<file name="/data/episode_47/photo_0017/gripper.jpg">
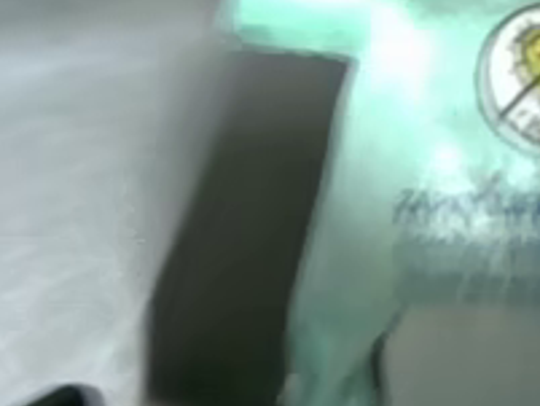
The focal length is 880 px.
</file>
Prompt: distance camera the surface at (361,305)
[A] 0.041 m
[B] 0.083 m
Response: [B]

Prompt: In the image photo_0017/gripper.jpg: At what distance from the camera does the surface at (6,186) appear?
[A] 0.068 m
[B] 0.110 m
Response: [B]

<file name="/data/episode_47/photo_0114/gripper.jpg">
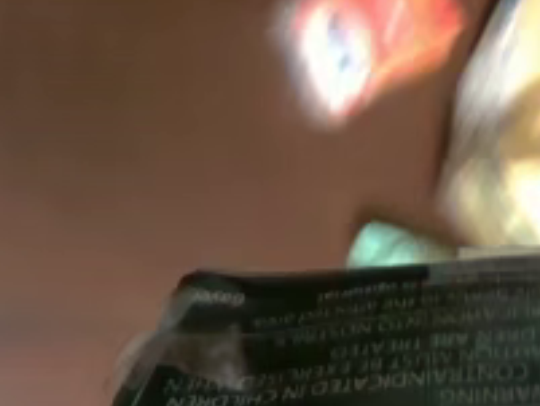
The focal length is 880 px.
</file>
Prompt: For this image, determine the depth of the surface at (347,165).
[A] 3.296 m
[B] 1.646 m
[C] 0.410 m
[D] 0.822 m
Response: [C]

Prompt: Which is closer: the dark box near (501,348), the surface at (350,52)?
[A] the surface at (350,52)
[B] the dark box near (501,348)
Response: [B]

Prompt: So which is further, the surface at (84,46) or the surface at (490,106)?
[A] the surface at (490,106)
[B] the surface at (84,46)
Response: [A]

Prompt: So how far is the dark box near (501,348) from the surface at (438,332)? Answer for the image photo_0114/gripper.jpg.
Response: 0.005 m

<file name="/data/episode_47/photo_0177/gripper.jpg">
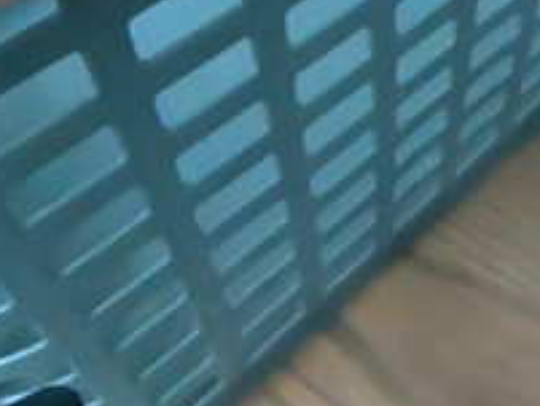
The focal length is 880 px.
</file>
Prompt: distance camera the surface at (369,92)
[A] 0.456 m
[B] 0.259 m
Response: [B]

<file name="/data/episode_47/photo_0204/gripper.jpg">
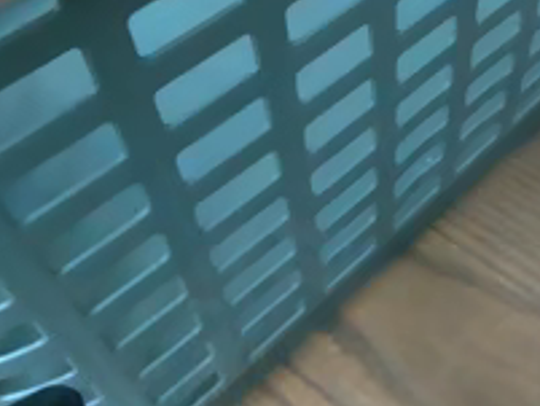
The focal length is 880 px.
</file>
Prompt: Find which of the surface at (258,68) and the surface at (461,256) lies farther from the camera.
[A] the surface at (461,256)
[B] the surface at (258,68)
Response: [A]

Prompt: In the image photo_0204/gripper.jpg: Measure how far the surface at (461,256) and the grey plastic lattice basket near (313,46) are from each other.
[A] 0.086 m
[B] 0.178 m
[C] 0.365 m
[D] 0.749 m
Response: [B]

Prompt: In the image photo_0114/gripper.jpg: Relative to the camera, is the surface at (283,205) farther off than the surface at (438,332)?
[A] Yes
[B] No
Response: [A]

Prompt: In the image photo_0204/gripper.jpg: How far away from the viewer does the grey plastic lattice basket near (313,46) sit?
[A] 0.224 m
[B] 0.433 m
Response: [A]

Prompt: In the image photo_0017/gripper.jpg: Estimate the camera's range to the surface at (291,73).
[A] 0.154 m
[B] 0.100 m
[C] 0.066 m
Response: [B]

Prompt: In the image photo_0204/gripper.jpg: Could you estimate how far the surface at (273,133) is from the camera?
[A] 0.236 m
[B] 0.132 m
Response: [A]

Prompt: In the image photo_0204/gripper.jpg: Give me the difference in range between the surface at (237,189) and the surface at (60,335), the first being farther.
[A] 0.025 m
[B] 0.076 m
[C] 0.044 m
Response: [B]

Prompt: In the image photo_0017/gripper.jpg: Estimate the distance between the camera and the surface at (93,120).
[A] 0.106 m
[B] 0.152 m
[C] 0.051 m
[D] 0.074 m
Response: [A]

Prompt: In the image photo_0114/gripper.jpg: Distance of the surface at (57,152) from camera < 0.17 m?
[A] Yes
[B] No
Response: [B]

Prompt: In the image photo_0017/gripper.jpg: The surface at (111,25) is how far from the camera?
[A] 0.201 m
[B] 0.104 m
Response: [B]

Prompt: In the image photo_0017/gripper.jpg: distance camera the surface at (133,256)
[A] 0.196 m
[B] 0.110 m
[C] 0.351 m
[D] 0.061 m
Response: [B]

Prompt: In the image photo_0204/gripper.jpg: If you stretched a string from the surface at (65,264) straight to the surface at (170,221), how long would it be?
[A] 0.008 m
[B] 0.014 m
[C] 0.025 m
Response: [C]

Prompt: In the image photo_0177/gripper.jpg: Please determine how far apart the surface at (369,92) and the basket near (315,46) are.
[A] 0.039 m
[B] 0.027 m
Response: [A]

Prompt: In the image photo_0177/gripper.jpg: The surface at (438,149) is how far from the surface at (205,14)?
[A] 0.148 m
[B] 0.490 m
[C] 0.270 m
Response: [A]

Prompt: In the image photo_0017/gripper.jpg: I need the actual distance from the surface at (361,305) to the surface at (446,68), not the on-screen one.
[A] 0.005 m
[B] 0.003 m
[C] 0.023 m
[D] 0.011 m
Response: [C]

